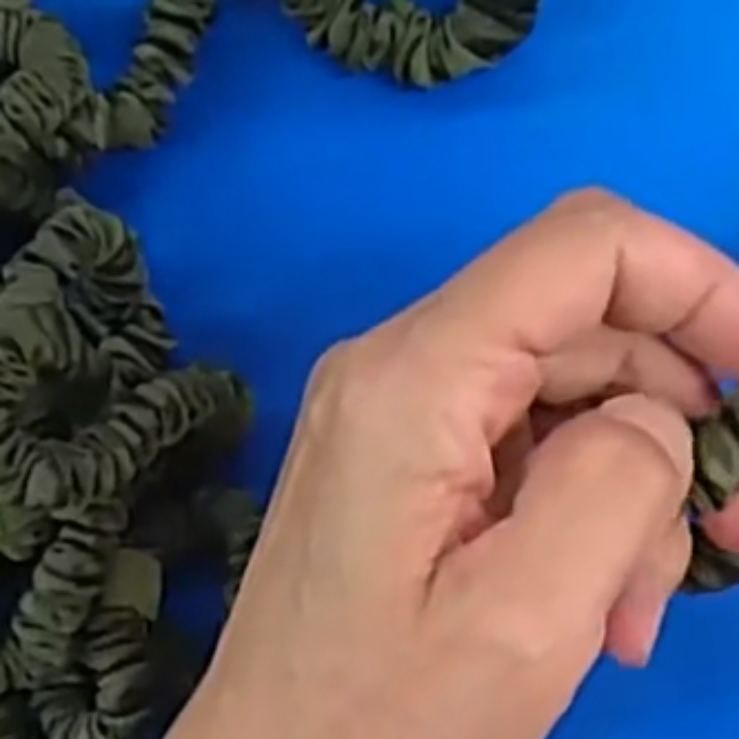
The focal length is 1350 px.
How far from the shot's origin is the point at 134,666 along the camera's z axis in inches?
10.99

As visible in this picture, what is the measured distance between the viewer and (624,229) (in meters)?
0.227

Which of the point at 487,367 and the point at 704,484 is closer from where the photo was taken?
the point at 487,367

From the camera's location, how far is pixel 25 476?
0.806ft

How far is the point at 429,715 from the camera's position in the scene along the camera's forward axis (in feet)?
0.670

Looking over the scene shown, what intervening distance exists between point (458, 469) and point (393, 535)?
0.049 feet

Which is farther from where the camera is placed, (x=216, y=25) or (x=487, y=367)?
(x=216, y=25)

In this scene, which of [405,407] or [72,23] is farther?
[72,23]

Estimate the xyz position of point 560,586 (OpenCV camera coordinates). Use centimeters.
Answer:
(2.9, 3.3, 20.4)

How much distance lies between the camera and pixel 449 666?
200 mm

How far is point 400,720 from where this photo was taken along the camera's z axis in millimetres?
205

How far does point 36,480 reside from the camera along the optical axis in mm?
246

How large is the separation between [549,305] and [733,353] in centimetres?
3.8

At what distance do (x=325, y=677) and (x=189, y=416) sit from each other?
79 mm

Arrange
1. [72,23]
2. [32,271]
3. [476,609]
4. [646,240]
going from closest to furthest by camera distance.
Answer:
[476,609] → [646,240] → [32,271] → [72,23]

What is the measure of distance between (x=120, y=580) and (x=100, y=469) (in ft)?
0.133

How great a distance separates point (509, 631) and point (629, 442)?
3.8 cm

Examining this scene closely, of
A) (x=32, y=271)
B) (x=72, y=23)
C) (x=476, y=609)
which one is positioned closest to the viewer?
(x=476, y=609)

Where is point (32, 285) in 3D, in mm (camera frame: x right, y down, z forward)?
(-67, -17, 270)

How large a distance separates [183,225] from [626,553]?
0.507 feet

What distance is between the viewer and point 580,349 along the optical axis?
242 mm

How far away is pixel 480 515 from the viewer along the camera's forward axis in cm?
22.1

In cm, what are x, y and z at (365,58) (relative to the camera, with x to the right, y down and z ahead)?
(-0.1, -6.8, 30.6)
